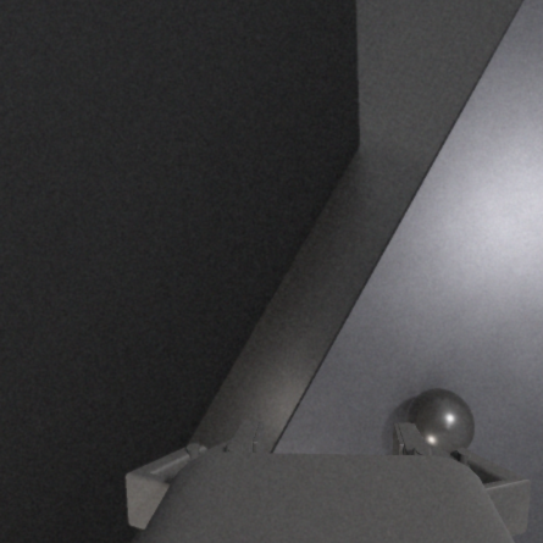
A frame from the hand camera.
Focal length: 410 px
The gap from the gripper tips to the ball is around 8 cm.
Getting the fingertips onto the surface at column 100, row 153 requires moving 17 cm to the left, 14 cm up and 15 cm forward.
